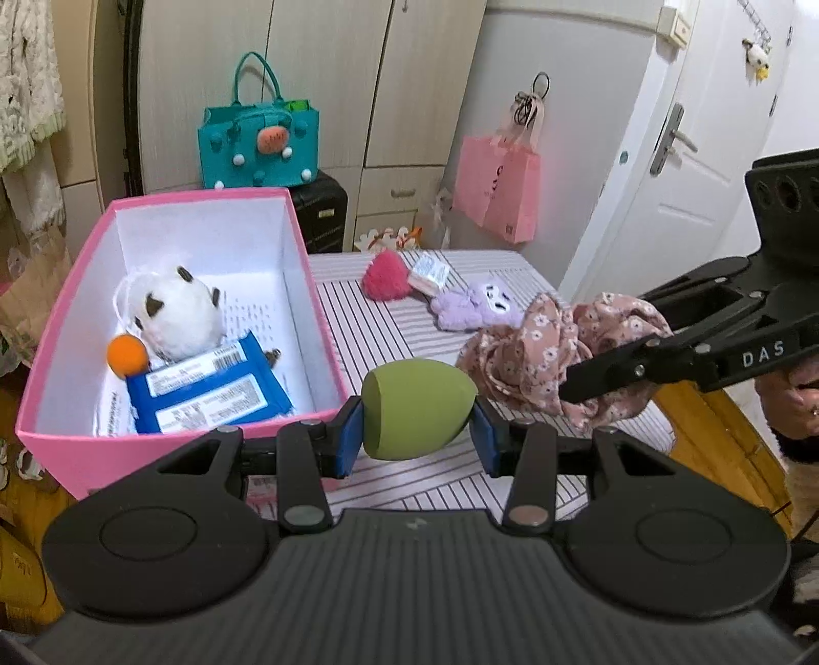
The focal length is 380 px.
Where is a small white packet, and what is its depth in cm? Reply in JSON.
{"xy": [430, 271], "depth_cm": 44.7}
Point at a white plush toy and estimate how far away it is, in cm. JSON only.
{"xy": [171, 312], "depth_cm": 27.3}
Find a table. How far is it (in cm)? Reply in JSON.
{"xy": [399, 327], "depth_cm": 41.5}
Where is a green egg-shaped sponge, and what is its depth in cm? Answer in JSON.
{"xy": [417, 406], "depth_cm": 13.3}
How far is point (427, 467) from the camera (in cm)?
29.3
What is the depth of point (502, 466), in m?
0.106
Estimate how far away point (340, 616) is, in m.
0.037
